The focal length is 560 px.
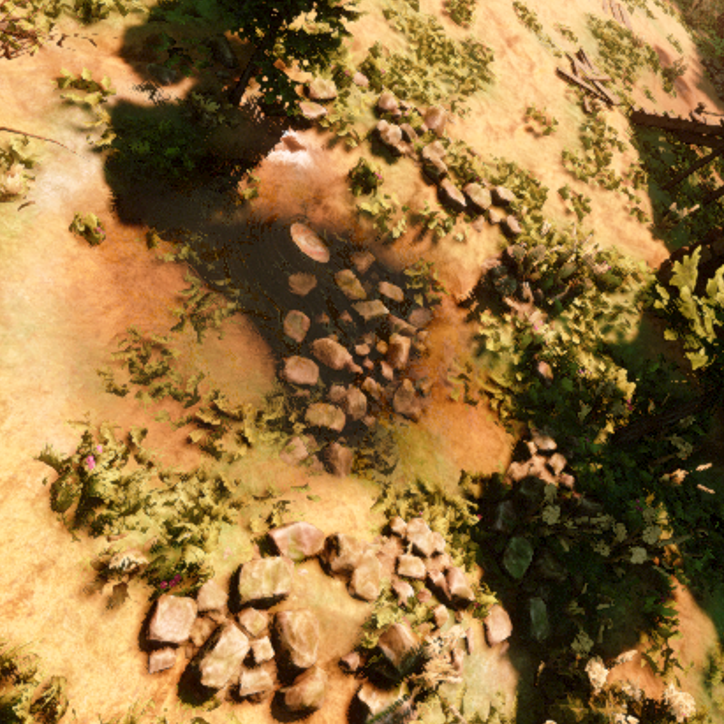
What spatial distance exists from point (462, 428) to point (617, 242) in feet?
18.4

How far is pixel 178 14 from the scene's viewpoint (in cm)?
819

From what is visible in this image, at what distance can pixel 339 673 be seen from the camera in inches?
245

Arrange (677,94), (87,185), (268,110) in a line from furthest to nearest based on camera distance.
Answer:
(677,94), (268,110), (87,185)

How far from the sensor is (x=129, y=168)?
7.42 metres

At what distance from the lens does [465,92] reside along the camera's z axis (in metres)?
10.8

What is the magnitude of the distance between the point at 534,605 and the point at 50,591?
5386 mm

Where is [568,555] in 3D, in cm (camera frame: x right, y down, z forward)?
(296, 271, 820)

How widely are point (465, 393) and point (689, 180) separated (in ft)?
30.4

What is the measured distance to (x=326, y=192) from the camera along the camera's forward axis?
29.6 ft

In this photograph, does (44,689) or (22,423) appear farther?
(22,423)

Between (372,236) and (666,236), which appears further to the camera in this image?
(666,236)

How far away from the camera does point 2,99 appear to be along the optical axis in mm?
6783

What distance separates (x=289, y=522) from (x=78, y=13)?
750 cm

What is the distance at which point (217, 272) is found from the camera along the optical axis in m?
8.06

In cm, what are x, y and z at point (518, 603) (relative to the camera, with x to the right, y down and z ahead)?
(204, 304, 751)

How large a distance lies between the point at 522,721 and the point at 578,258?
295 inches

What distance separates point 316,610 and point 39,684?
2.40 metres

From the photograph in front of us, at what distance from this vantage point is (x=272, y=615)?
19.7 ft

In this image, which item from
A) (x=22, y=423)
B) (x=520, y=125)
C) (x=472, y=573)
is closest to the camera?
(x=22, y=423)

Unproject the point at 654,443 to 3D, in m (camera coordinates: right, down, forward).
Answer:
(4.93, 1.33, 9.35)

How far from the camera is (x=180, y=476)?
646cm
